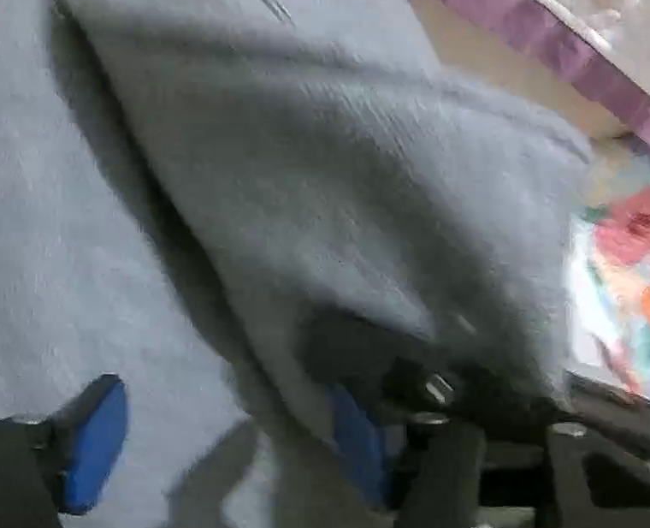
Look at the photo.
Query: i need the depth for the spot at pixel [32, 433]
[inches] A rough figure will do.
Result: 4 inches
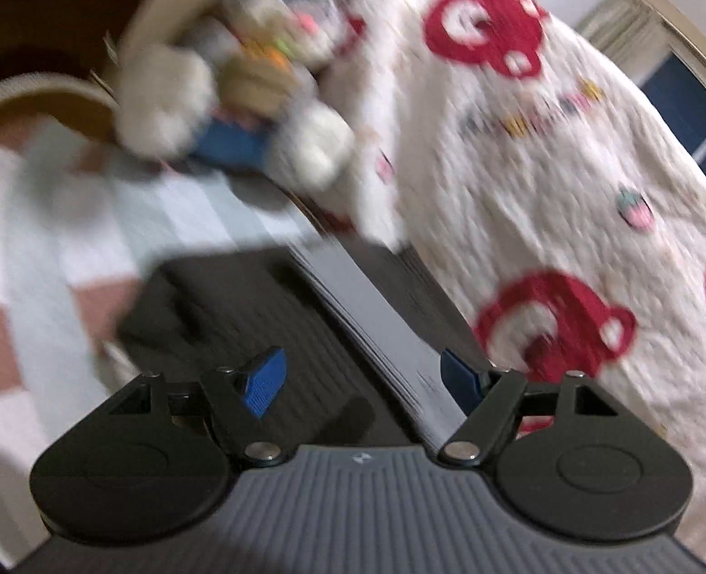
Query: i need the depth for the spot at pixel [484, 379]
[inches] A rough figure will do.
Result: 4 inches
